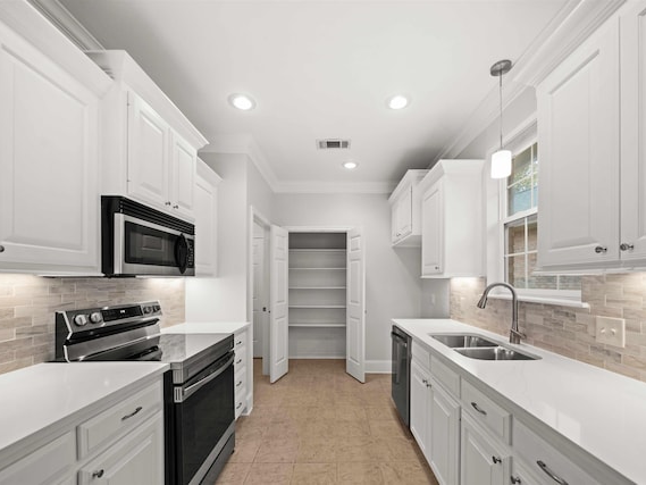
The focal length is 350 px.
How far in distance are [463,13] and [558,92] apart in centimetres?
65

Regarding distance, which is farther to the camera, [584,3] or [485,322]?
[485,322]

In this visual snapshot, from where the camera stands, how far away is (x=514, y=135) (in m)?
2.44

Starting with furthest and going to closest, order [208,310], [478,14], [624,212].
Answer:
[208,310]
[478,14]
[624,212]

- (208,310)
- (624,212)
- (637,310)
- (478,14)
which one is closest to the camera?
(624,212)

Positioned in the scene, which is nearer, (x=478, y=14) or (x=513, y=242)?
(x=478, y=14)

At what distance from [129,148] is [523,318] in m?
2.52

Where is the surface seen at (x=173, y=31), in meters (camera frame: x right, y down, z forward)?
(-0.81, -1.14, 1.94)

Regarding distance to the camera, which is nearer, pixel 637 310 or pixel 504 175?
pixel 637 310

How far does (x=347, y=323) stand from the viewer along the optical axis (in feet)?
16.2

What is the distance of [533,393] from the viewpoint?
1.30m

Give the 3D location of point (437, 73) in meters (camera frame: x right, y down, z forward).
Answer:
(0.75, -1.10, 2.28)

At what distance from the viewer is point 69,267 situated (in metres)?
1.52

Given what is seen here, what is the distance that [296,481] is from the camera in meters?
2.37

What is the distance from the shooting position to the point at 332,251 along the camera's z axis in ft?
18.8

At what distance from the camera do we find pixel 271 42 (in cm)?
202

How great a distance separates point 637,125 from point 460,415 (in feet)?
4.82

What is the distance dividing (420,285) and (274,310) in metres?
2.09

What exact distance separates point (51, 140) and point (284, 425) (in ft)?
9.23

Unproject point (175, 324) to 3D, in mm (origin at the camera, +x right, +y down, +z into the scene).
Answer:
(-1310, 728, 3197)

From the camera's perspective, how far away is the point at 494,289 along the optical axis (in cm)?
276

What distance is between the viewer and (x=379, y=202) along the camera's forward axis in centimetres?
512

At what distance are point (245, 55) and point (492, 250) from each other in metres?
2.26
